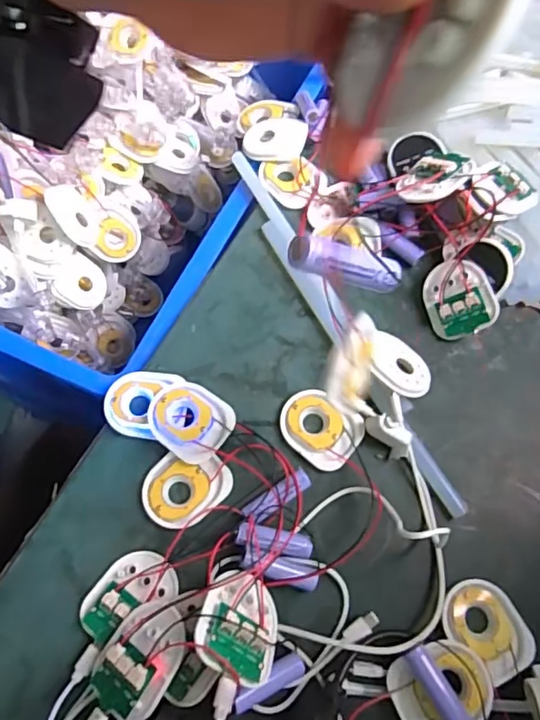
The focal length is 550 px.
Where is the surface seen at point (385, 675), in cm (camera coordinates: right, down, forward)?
(7.0, 19.2, 33.8)

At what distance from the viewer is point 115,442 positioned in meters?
0.39

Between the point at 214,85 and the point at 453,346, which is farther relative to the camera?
the point at 214,85

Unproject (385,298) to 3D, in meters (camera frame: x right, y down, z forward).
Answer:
(0.094, -0.051, 0.447)

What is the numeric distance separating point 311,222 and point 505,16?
15.11 inches

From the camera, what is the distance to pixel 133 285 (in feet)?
2.16

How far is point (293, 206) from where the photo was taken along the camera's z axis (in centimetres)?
47.6

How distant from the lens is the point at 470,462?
0.40 metres

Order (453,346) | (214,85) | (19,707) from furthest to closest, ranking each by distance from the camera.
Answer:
1. (214,85)
2. (453,346)
3. (19,707)

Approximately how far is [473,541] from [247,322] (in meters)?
0.23

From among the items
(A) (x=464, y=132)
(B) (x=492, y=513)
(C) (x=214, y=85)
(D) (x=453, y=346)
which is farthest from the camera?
(C) (x=214, y=85)

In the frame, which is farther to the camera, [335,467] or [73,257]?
[73,257]

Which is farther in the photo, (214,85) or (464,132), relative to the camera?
(214,85)

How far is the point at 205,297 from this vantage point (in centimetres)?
43.9

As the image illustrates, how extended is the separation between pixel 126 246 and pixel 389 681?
1.420ft

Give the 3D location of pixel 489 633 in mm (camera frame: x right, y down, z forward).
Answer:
(140, 174, 353)

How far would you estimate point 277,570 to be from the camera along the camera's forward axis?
1.153ft

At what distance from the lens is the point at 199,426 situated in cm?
38.3

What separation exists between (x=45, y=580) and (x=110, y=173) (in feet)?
1.24

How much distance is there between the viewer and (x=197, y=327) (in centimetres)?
43.0

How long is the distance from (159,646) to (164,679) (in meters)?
0.02

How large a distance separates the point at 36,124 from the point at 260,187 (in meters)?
0.32

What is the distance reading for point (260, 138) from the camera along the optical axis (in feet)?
1.62
